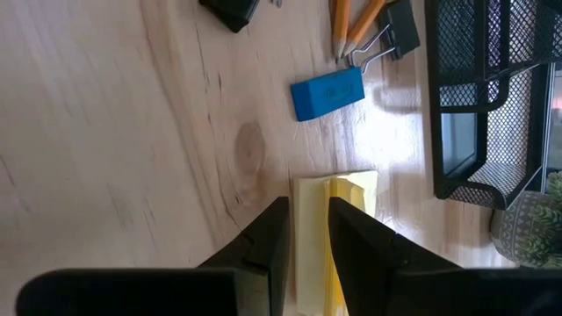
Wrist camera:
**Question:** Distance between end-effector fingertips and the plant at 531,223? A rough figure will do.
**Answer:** About 34 centimeters from the plant at 531,223.

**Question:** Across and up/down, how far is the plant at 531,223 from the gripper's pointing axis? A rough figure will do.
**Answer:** Move the gripper 27 centimeters right and 12 centimeters down.

